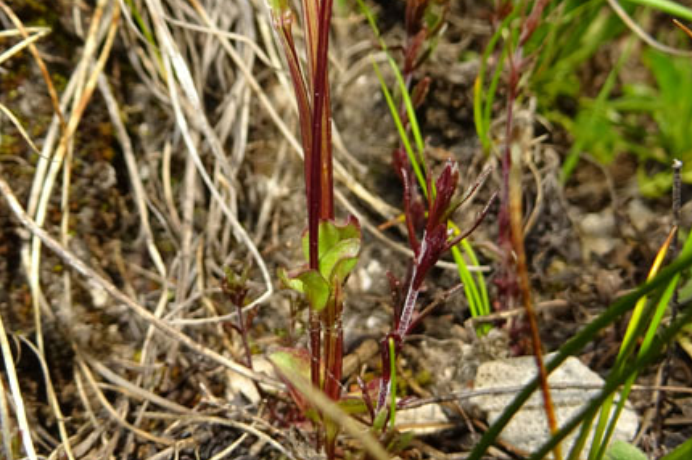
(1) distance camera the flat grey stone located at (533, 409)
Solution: The flat grey stone located at (533, 409) sits about 132 millimeters away.
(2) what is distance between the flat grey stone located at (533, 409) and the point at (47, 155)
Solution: I get 78 millimeters.
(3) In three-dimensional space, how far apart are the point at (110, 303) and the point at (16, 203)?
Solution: Looks like 20 millimeters.
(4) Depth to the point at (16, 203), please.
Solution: Somewhere near 139 millimeters.
